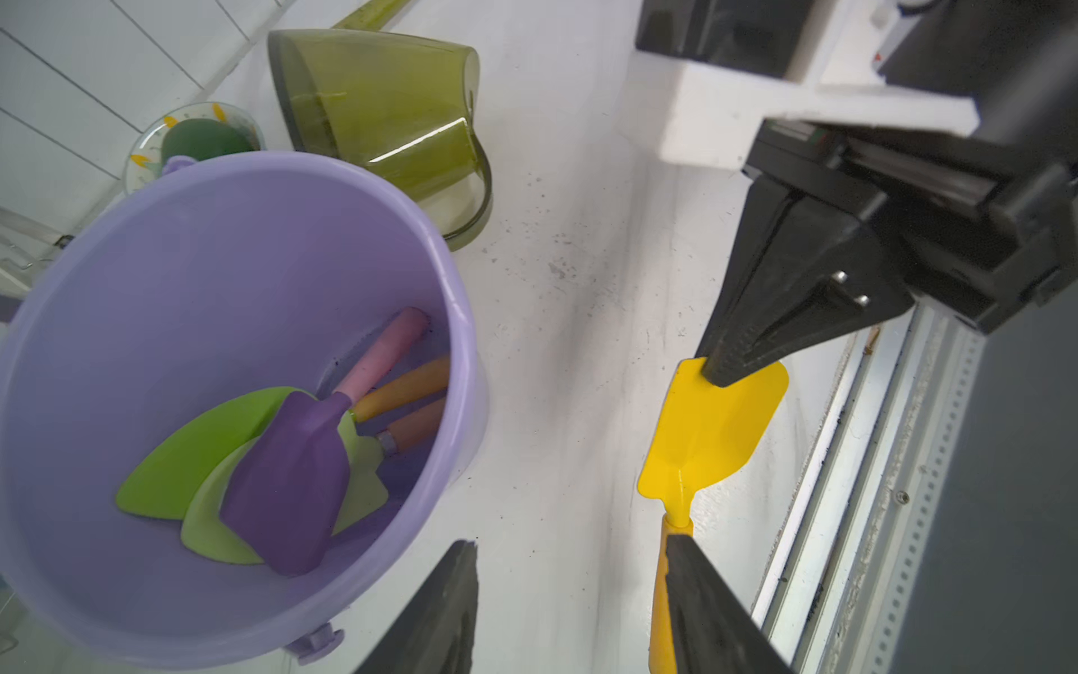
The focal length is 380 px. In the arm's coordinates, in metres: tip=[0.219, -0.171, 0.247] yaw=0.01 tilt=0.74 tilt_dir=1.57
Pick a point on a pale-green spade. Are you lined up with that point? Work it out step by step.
Pale-green spade: at (363, 484)
Going straight down, the gripper lands at: (556, 480)
Offset right in the picture ≈ -0.125 m
Offset up in the picture ≈ 0.003 m
Picture right, in the arm's axes = (cos(yaw), sin(yaw)) = (cos(0.01), sin(0.01)) = (1.000, 0.010)
Picture up, in the arm's axes = (-sin(yaw), cos(yaw)) = (-0.010, 1.000)
Move = offset right × picture right + offset up × picture up = -0.125 × (1.000, 0.010) + 0.003 × (-0.010, 1.000) = (-0.125, 0.002) m
Goal = tip + move = (0.219, -0.171) + (-0.125, 0.002) = (0.094, -0.169) m
Distance to move = √((-0.125)² + 0.002²) = 0.125 m
Lined up (within 0.02 m)? 0.125 ≥ 0.02, so no
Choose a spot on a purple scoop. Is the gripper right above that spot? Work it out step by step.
Purple scoop: at (293, 467)
Going straight down, the gripper lands at: (556, 480)
Offset right in the picture ≈ -0.148 m
Offset up in the picture ≈ 0.014 m
Picture right, in the arm's axes = (cos(yaw), sin(yaw)) = (cos(0.01), sin(0.01)) = (1.000, 0.010)
Picture up, in the arm's axes = (-sin(yaw), cos(yaw)) = (-0.010, 1.000)
Move = offset right × picture right + offset up × picture up = -0.148 × (1.000, 0.010) + 0.014 × (-0.010, 1.000) = (-0.148, 0.013) m
Goal = tip + move = (0.219, -0.171) + (-0.148, 0.013) = (0.071, -0.158) m
Distance to move = √((-0.148)² + 0.013²) = 0.149 m
Lined up (within 0.02 m)? 0.149 ≥ 0.02, so no
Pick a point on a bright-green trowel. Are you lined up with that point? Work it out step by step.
Bright-green trowel: at (186, 456)
Going straight down, the gripper lands at: (556, 480)
Offset right in the picture ≈ -0.196 m
Offset up in the picture ≈ 0.021 m
Picture right, in the arm's axes = (cos(yaw), sin(yaw)) = (cos(0.01), sin(0.01)) = (1.000, 0.010)
Picture up, in the arm's axes = (-sin(yaw), cos(yaw)) = (-0.010, 1.000)
Move = offset right × picture right + offset up × picture up = -0.196 × (1.000, 0.010) + 0.021 × (-0.010, 1.000) = (-0.196, 0.019) m
Goal = tip + move = (0.219, -0.171) + (-0.196, 0.019) = (0.023, -0.152) m
Distance to move = √((-0.196)² + 0.019²) = 0.197 m
Lined up (within 0.02 m)? 0.197 ≥ 0.02, so no
